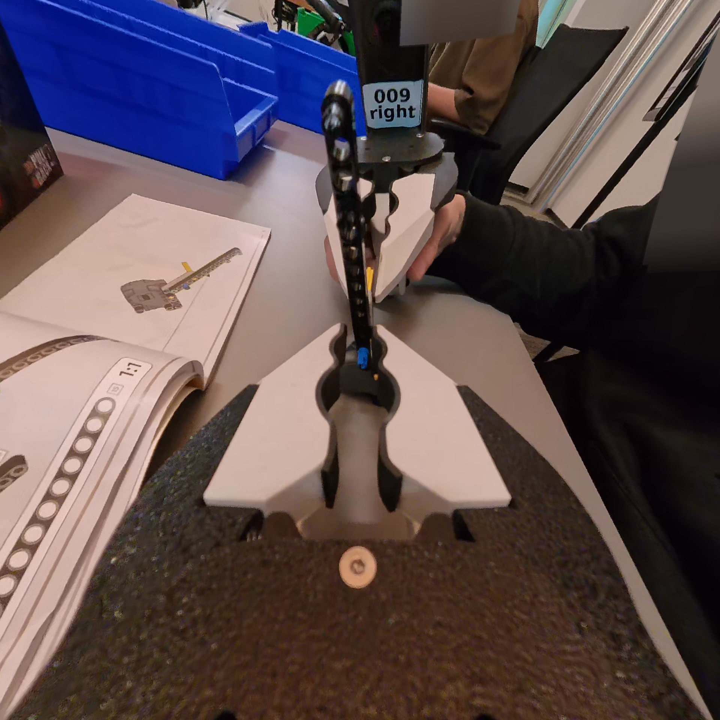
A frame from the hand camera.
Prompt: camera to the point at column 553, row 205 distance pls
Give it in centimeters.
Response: Approx. 335.9 centimeters.

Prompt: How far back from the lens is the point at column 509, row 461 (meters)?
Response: Approx. 0.072 meters.

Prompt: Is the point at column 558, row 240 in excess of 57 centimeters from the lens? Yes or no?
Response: No.

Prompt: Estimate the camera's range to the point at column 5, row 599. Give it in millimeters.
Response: Approx. 104 millimeters.

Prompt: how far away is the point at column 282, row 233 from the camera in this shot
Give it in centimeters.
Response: Approx. 31.6 centimeters.

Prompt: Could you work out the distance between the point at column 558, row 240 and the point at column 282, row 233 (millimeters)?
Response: Approx. 292 millimeters.

